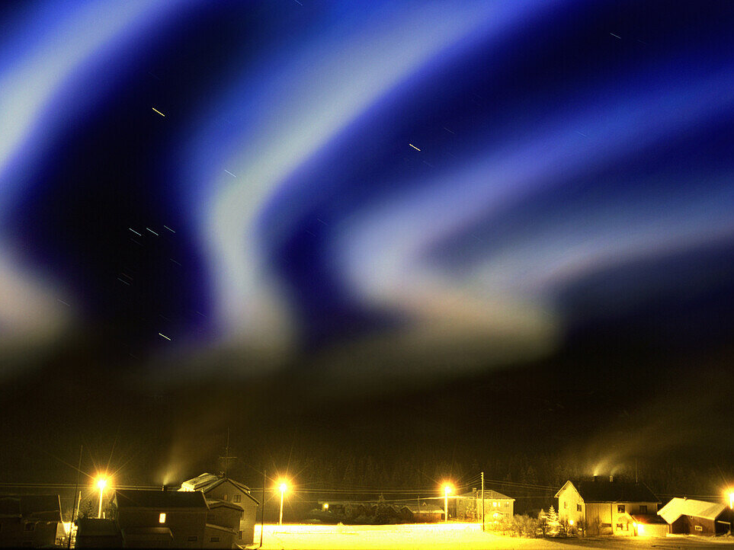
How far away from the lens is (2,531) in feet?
135

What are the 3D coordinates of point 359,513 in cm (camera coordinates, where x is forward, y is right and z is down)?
(7195, -86, 2729)

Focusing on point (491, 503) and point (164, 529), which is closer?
point (164, 529)

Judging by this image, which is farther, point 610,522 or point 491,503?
point 491,503

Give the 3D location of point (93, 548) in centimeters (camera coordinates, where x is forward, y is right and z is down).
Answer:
(3576, -1550, 1548)

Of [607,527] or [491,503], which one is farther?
[491,503]

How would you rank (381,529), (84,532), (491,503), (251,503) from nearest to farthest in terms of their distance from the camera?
(84,532) → (251,503) → (381,529) → (491,503)

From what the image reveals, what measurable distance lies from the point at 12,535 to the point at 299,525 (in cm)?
2804

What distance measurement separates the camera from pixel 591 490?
65152mm

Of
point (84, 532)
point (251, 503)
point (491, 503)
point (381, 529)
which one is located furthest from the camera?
point (491, 503)

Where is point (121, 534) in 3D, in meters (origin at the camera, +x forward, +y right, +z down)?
(37.82, -14.71, 15.55)

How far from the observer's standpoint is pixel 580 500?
6391 centimetres

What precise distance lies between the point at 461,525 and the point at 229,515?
33.1 m

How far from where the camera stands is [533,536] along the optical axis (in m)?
54.3

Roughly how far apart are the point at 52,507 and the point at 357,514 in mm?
36732

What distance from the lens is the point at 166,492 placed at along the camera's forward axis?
1668 inches

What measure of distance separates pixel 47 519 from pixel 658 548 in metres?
43.4

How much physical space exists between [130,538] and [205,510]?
15.9ft

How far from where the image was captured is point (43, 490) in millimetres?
76111

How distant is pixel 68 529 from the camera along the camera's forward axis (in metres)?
52.0

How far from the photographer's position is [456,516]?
79.5 m

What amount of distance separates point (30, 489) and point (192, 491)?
45998 millimetres

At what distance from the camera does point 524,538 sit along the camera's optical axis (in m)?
52.9
